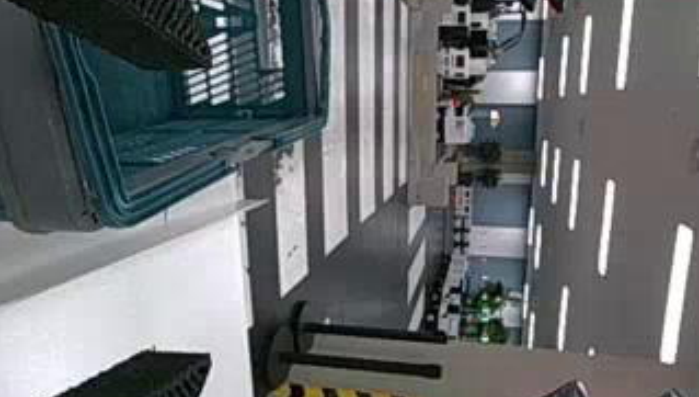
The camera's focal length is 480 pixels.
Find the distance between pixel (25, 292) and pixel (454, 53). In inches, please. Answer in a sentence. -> Taking depth into account, pixel (25, 292) and pixel (454, 53) are 352.3 in apart.
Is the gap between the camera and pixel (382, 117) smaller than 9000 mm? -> Yes
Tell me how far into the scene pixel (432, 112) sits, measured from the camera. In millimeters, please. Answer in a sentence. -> Pixel (432, 112) has a depth from the camera of 7123 mm.
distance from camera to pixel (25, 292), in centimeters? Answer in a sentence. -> Pixel (25, 292) is at a depth of 32.2 cm.
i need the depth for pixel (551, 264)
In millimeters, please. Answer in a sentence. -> Relative to the camera, pixel (551, 264) sits at a depth of 9623 mm.
